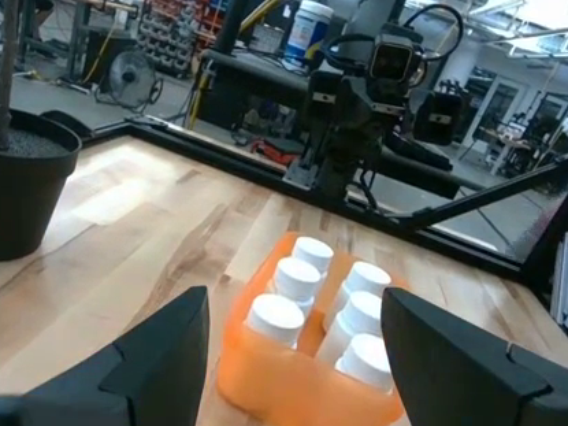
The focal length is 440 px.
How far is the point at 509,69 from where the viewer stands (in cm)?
428.1

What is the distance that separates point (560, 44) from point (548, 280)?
14.292 ft

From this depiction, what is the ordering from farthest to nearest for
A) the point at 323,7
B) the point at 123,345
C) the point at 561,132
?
the point at 561,132, the point at 323,7, the point at 123,345

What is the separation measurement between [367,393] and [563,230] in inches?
24.74

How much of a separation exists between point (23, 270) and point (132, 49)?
3.768 metres

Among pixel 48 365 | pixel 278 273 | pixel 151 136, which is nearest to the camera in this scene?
pixel 48 365

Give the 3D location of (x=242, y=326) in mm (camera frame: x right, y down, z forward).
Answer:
(-27, 74, 285)

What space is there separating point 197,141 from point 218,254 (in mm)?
369

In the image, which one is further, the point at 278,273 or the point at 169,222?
the point at 169,222

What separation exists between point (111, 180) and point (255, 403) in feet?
1.292

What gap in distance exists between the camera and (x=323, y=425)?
11.17 inches

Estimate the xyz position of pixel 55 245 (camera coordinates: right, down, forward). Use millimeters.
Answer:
(-215, 31, 401)

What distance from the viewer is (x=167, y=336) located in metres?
0.076

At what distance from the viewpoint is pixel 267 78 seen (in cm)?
111.9

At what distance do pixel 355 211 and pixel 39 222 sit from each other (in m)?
0.523

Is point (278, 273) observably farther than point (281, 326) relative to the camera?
Yes

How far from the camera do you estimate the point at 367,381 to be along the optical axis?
0.894ft

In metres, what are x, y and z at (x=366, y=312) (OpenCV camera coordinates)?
(0.060, 0.075, 0.331)

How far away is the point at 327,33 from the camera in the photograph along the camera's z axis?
64.46 inches

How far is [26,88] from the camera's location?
3.393 m

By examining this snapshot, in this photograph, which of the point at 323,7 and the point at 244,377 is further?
the point at 323,7

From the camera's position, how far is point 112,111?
360.5 cm

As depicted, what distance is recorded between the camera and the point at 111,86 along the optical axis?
12.401 feet
